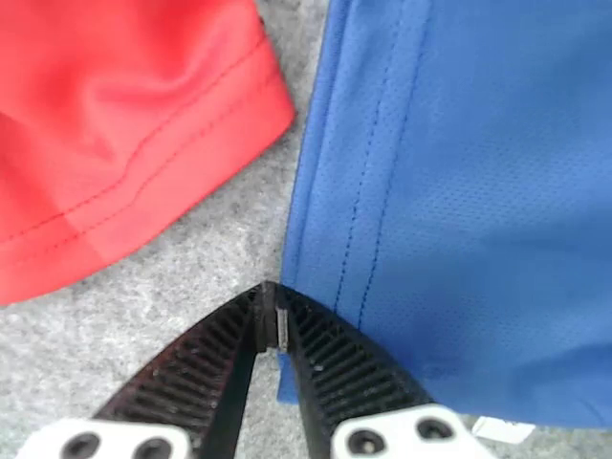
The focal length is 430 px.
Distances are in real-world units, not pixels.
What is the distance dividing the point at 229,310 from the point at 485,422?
0.291 ft

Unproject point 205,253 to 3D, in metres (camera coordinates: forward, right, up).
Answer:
(0.124, -0.029, -0.006)

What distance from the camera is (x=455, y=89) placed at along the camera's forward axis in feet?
0.352

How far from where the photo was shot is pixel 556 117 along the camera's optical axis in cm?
10.9

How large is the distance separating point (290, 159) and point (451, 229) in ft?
0.153

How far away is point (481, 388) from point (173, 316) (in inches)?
3.58

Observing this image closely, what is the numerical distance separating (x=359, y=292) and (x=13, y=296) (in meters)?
0.091

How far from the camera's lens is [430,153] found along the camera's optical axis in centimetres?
10.9

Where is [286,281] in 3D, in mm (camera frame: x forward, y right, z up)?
(123, -5, -14)

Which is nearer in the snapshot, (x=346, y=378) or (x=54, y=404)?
(x=346, y=378)

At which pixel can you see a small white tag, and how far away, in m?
[501, 430], 0.137 m

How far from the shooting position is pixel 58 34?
97 mm

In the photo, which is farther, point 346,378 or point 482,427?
point 482,427

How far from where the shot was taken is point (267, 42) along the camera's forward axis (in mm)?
101

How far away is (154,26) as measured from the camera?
98 millimetres

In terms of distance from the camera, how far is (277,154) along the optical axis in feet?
0.383

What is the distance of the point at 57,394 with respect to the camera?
0.134 m
